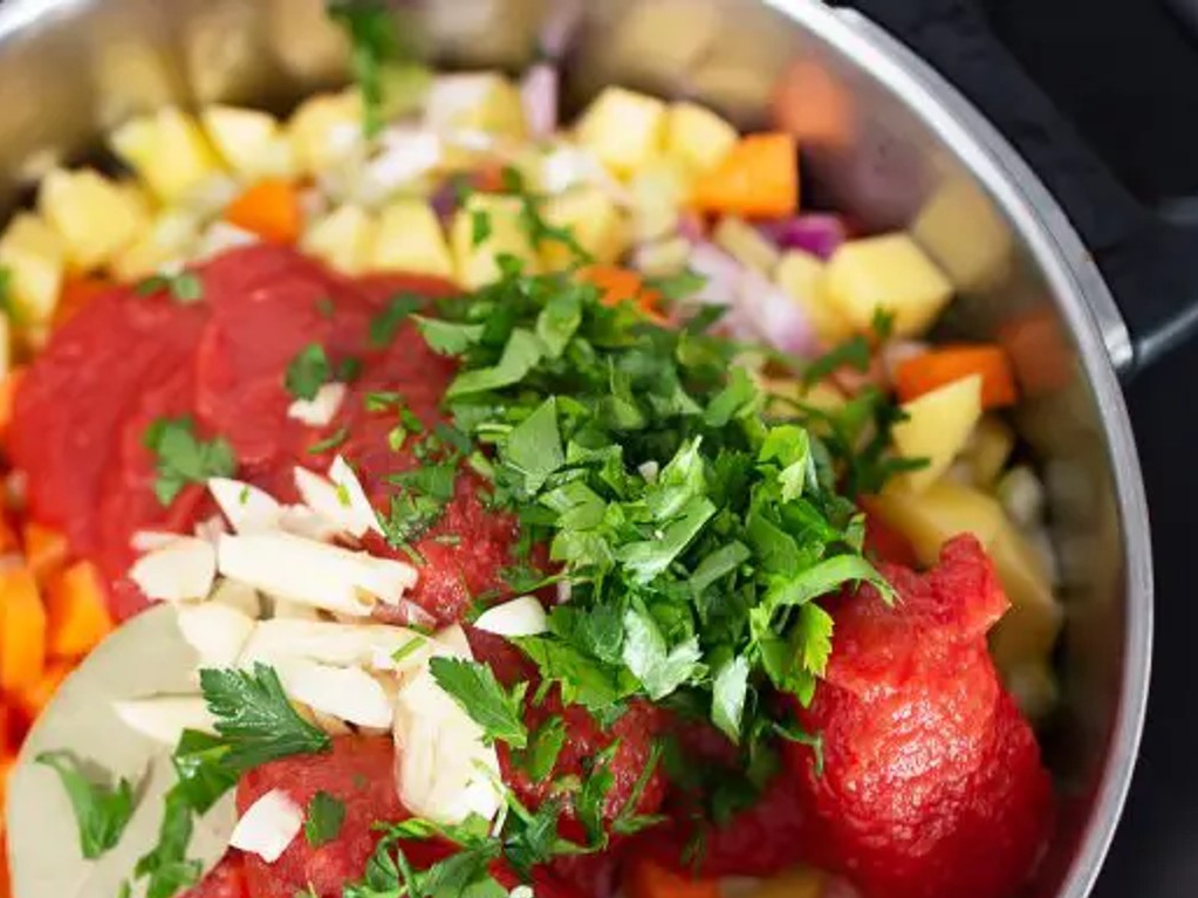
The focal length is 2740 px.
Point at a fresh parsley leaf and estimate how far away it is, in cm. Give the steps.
Location: (257, 718)
Edges: (200, 674), (310, 754)
Apparent size = √((310 − 200)² + (754 − 674)²) = 136 px
Real size ≈ 2.0 cm
Depth = focal length × real size / apparent size = 2740 × 2.0 / 136 = 40.3 cm
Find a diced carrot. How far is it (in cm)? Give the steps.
Location: (957, 368)
Edges: (896, 370), (1015, 376)
Apparent size = √((1015 − 896)² + (376 − 370)²) = 119 px
Real size ≈ 2.0 cm
Depth = focal length × real size / apparent size = 2740 × 2.0 / 119 = 46.1 cm
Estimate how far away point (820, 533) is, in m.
0.401
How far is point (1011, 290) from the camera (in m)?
0.458
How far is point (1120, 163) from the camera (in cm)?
46.5
